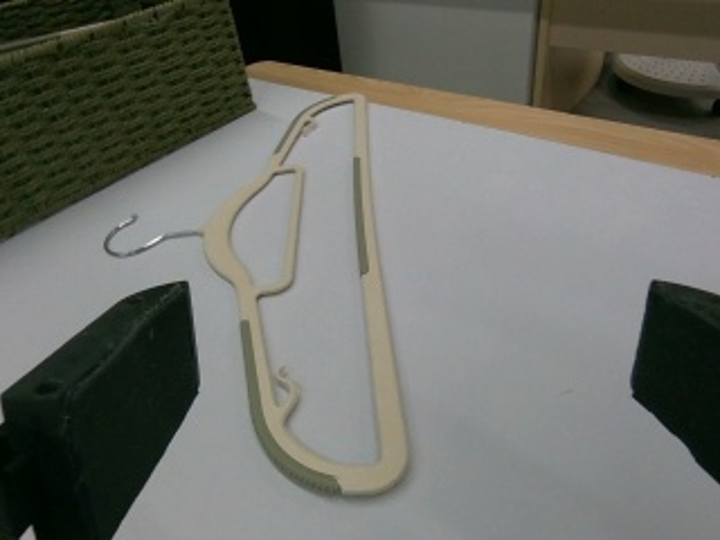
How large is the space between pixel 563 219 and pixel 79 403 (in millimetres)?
313

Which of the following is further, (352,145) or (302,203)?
(352,145)

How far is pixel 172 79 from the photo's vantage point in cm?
45.1

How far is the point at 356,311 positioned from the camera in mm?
285

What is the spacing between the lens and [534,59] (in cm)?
139.1

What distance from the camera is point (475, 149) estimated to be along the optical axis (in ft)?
1.324

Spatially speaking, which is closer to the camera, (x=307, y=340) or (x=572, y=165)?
(x=307, y=340)

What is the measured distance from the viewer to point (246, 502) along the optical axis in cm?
20.9

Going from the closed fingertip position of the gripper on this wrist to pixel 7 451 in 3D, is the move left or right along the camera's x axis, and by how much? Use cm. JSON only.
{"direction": "left", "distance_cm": 5.5}

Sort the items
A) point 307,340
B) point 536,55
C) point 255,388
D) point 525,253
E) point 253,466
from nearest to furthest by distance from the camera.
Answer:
point 253,466, point 255,388, point 307,340, point 525,253, point 536,55

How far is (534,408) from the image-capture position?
223mm

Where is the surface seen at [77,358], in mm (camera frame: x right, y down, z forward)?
(-39, 12, 69)

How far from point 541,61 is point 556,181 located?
1.222 metres

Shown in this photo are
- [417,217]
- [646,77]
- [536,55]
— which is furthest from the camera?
[646,77]

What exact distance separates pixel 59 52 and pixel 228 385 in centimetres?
30.6

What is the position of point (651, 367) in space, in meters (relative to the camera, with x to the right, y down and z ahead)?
(0.052, 0.018, 0.086)

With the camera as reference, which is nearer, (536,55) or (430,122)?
(430,122)

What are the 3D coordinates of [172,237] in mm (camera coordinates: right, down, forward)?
(-140, -24, 368)

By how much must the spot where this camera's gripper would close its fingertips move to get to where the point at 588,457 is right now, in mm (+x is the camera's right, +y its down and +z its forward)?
(85, 73, 90)

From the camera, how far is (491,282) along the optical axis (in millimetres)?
287

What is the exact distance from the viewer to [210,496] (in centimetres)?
21.3

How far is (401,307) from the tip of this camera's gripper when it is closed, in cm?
17.2

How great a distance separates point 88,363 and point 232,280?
0.253m

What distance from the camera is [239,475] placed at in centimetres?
21.9

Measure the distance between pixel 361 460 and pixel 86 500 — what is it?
16.6cm

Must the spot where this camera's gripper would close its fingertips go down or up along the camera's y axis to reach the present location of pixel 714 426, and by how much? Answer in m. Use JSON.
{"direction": "down", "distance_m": 0.018}

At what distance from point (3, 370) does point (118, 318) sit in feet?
0.899
